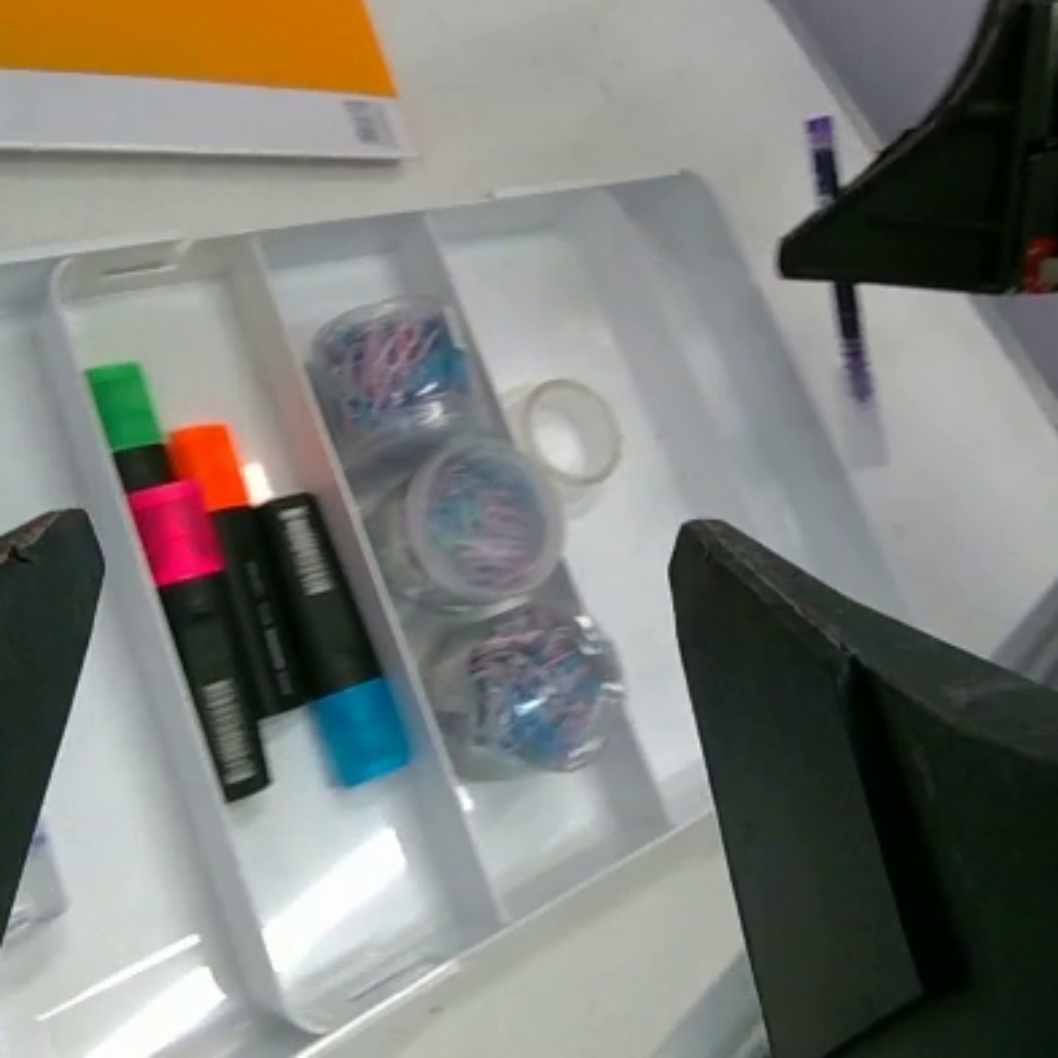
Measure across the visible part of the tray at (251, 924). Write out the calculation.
Real span ~ 26.8 cm
Edges: (258, 234), (480, 946)
Apparent span = sqrt((480 - 258)**2 + (946 - 234)**2) = 746 px
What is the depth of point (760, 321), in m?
0.51
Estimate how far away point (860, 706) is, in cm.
8.6
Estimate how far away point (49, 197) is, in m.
0.41
